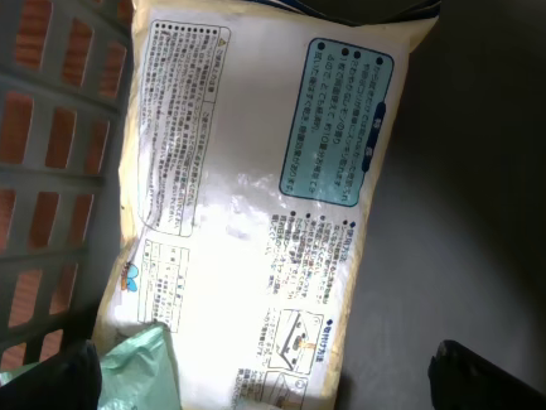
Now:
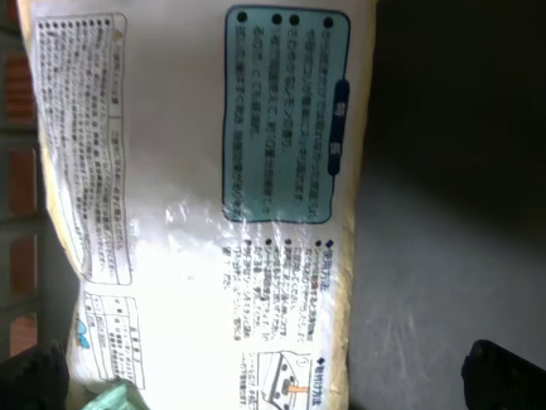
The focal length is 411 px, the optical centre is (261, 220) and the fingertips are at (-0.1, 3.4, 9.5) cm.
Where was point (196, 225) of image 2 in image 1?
[255, 194]
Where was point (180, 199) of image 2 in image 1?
[248, 171]
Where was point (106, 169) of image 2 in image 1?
[192, 140]
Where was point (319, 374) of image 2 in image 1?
[326, 333]
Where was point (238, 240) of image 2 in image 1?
[286, 210]
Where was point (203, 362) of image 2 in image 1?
[234, 312]
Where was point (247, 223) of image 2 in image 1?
[295, 198]
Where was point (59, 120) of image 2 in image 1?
[158, 98]
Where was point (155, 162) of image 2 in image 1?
[234, 140]
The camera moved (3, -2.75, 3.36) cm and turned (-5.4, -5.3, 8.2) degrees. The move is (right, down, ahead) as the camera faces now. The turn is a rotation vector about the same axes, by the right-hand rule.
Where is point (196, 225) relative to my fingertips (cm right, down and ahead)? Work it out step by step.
Same point in image 1: (255, 194)
Lens distortion: small
Without the rotation = (255, 194) rotated by (5.4, 5.3, -8.2) degrees = (287, 153)
Disparity in x = 287 - 196 = 91 px
Pixels from centre = 287 - 261 = 26 px
Depth = (focal length × move right - pixels from centre × move ahead) / disparity = (411 × 3 - 26 × 3.36) / 91 = (1233 - 87.36) / 91 = 1145.64 / 91 = 12.6 cm
Right of the camera = (x - centre x) × depth / focal length = (196 - 261) × 12.6 / 411 = -2.0 cm
Down from the camera = (y - centre y) × depth / focal length = (225 - 220) × 12.6 / 411 = 0.2 cm
From the fingertips = (right, down, depth) - fingertips = (-2.0, 0.2, 12.6) - (-0.1, 3.4, 9.5) = (-1.9, -3.2, 3.1) cm
Between the fingers? no
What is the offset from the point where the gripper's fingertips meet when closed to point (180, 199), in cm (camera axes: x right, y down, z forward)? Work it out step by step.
Same point in image 1: (248, 171)
Lens distortion: small
Without the rotation = (248, 171) rotated by (5.4, 5.3, -8.2) degrees = (276, 131)
Disparity in x = 276 - 180 = 96 px
Pixels from centre = 276 - 261 = 15 px
Depth = (focal length × move right - pixels from centre × move ahead) / disparity = (411 × 3 - 15 × 3.36) / 96 = (1233 - 50.4) / 96 = 1182.6 / 96 = 12.3 cm
Right of the camera = (x - centre x) × depth / focal length = (180 - 261) × 12.3 / 411 = -2.4 cm
Down from the camera = (y - centre y) × depth / focal length = (199 - 220) × 12.3 / 411 = -0.6 cm
From the fingertips = (right, down, depth) - fingertips = (-2.4, -0.6, 12.3) - (-0.1, 3.4, 9.5) = (-2.3, -4.0, 2.8) cm
Between the fingers? no
